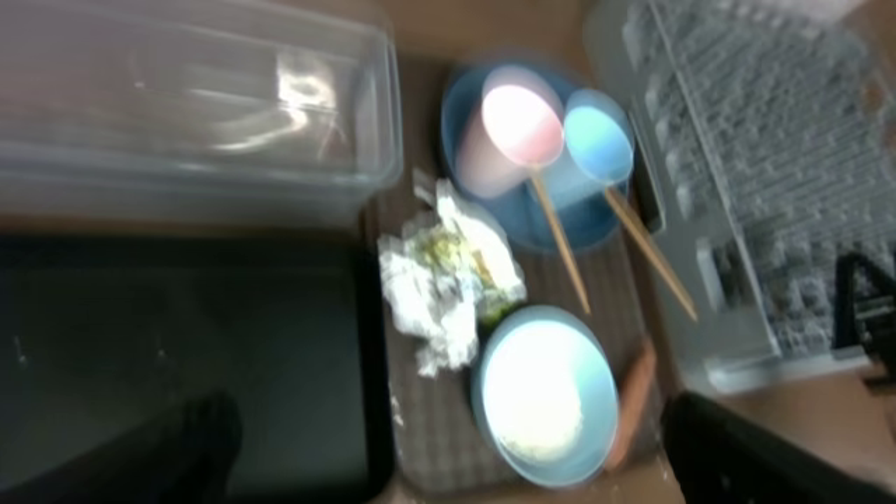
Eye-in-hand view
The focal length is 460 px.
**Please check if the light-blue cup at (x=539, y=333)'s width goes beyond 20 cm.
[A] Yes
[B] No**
[B] No

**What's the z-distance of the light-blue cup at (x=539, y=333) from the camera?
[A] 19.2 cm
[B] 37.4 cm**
[B] 37.4 cm

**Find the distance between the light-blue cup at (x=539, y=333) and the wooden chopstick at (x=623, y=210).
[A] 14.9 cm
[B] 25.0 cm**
[A] 14.9 cm

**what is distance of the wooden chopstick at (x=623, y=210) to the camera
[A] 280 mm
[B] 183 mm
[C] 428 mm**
[C] 428 mm

